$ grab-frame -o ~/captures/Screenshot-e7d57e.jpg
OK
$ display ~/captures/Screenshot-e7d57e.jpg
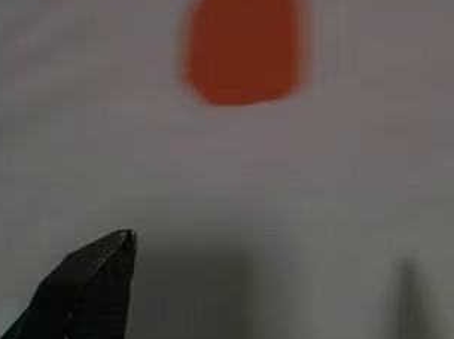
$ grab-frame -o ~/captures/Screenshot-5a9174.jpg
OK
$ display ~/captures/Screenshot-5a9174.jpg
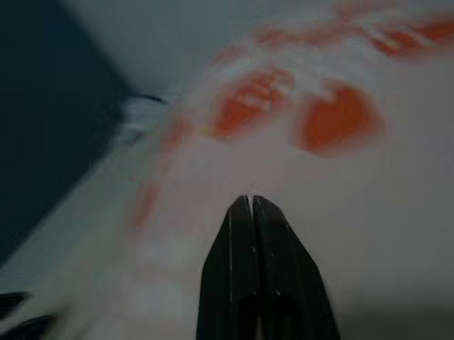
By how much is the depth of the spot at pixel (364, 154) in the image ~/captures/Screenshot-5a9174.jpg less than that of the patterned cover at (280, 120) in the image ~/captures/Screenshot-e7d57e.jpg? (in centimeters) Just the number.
6.0
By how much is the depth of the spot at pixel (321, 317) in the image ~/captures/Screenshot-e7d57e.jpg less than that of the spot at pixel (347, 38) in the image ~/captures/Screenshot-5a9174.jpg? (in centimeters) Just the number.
4.1
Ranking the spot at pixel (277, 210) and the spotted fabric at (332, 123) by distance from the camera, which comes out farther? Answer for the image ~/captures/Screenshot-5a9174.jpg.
spotted fabric at (332, 123)
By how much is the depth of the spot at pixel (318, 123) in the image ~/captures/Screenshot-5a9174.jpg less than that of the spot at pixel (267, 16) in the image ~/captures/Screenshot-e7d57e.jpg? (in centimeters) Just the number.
4.7
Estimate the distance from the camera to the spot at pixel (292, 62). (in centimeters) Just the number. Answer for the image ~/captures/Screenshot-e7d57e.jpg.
18.0
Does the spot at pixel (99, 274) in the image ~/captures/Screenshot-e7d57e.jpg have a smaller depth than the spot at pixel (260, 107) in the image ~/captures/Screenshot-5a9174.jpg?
Yes.
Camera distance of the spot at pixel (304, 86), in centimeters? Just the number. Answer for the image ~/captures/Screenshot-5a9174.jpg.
16.8
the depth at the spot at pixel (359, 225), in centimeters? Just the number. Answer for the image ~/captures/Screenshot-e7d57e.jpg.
16.2
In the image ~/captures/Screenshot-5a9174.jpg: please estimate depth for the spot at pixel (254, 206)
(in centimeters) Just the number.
9.3
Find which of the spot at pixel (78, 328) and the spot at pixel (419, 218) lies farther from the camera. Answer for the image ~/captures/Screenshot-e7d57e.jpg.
spot at pixel (419, 218)
